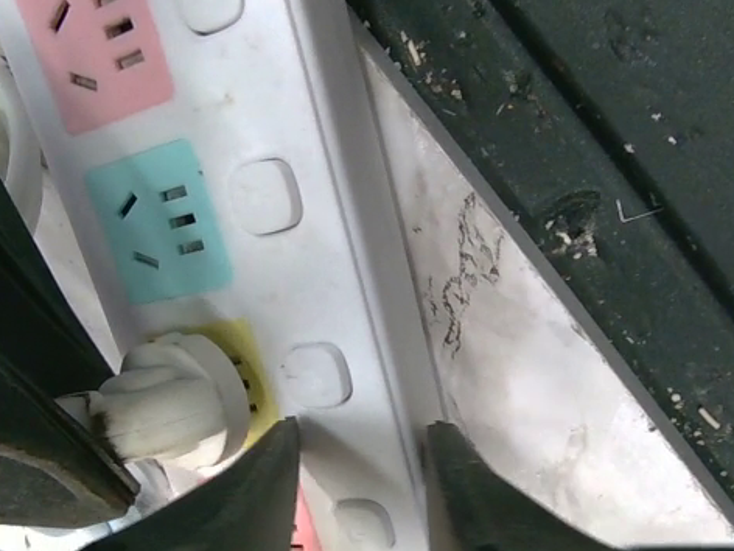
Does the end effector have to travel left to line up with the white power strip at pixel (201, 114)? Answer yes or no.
Yes.
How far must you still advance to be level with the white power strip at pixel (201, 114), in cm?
The white power strip at pixel (201, 114): 4.3 centimetres.
